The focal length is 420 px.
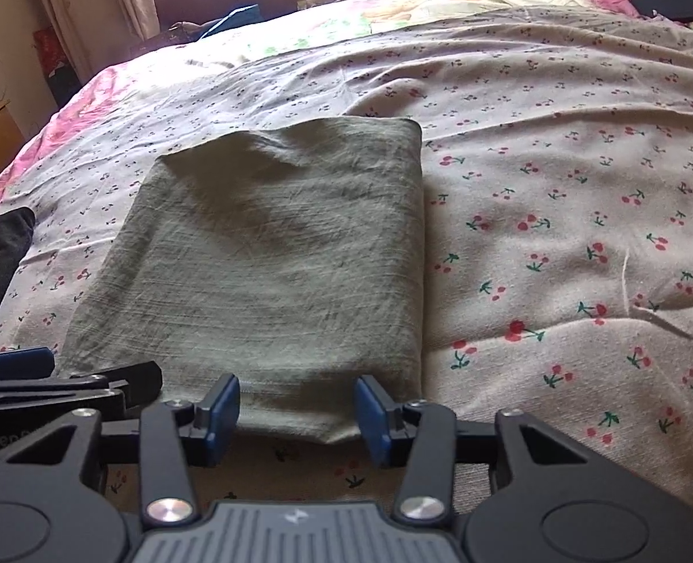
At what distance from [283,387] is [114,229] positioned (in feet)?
0.897

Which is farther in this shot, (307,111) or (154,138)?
(154,138)

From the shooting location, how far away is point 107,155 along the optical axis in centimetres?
50.5

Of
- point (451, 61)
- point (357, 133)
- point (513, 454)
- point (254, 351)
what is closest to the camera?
point (513, 454)

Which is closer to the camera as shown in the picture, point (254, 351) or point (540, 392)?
point (540, 392)

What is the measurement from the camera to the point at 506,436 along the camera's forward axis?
0.077 m

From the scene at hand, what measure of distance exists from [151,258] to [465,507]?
0.216 m

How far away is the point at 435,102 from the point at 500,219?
201 mm

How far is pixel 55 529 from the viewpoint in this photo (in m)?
0.042

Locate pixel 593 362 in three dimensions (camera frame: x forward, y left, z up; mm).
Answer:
(154, -103, -33)

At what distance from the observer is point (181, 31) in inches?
66.96

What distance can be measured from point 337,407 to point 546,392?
8.3cm

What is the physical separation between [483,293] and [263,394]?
4.43 inches

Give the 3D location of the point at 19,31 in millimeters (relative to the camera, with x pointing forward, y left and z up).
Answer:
(1596, 1816, 1466)

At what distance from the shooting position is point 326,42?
2.077 ft

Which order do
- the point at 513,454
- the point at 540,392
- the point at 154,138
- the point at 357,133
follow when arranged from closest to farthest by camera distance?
1. the point at 513,454
2. the point at 540,392
3. the point at 357,133
4. the point at 154,138

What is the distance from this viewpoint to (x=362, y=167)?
0.247 metres

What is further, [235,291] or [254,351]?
[235,291]

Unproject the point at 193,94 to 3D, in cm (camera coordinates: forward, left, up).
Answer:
(59.7, 23.4, 29.6)

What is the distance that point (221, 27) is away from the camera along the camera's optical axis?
5.268 ft

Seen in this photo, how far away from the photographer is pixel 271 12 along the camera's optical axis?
1.825 meters

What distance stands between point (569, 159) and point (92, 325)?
316 mm

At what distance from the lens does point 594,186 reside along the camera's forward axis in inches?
9.32
